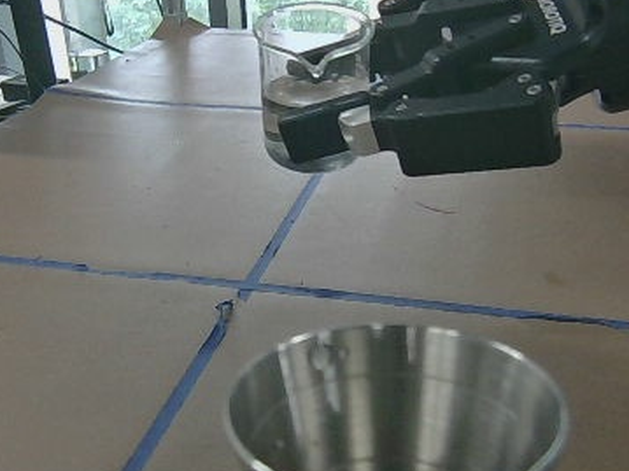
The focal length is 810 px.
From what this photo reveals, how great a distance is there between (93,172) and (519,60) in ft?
1.972

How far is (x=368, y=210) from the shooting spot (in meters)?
0.712

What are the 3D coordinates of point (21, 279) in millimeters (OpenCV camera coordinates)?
(-221, 33, 619)

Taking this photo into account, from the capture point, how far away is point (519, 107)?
0.858ft

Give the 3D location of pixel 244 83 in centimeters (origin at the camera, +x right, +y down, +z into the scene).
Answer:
(-9.2, -20.1, 107.7)

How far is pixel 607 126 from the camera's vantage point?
34.97 inches

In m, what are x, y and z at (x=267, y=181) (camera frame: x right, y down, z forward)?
(-0.045, -0.052, 0.779)

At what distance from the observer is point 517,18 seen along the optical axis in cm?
28.6

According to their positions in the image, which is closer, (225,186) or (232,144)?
(225,186)

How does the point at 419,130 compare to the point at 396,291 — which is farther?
the point at 396,291

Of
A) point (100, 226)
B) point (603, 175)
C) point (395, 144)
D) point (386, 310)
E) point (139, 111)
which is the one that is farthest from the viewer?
point (139, 111)

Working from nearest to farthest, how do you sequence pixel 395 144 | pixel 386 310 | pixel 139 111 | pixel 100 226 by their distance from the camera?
pixel 395 144
pixel 386 310
pixel 100 226
pixel 139 111

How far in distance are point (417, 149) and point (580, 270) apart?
14.54 inches

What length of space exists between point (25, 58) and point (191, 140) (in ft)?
1.220

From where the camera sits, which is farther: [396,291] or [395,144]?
[396,291]

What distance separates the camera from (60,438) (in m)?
0.456

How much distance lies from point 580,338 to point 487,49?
298mm

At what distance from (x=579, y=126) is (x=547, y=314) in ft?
1.312

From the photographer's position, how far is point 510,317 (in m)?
0.554

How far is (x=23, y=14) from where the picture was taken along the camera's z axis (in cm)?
108.8

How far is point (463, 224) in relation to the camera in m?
0.683

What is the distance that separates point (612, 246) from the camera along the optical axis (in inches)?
25.33

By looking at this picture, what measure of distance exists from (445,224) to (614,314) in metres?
0.173
